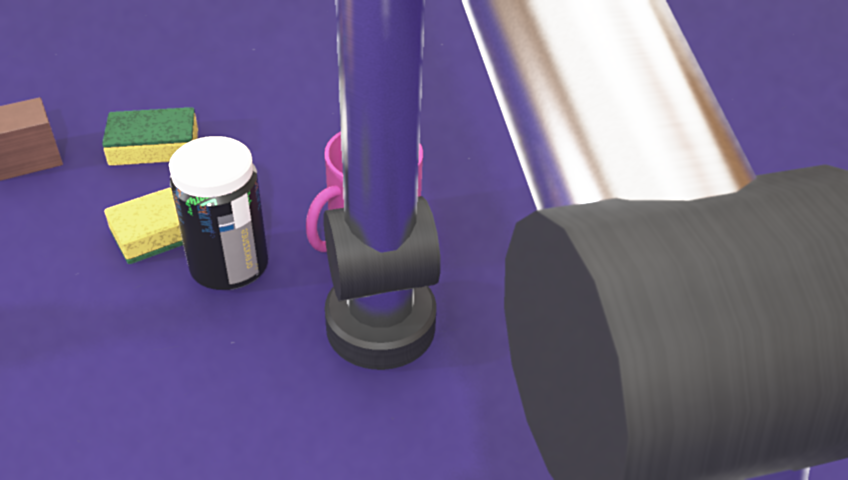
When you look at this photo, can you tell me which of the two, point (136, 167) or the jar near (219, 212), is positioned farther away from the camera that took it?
Point (136, 167), I'd say.
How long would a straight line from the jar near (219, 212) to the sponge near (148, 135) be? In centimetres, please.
I'd say 24.4 centimeters.
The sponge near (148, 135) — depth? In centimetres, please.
Around 90.2 centimeters.
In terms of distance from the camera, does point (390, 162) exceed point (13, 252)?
no
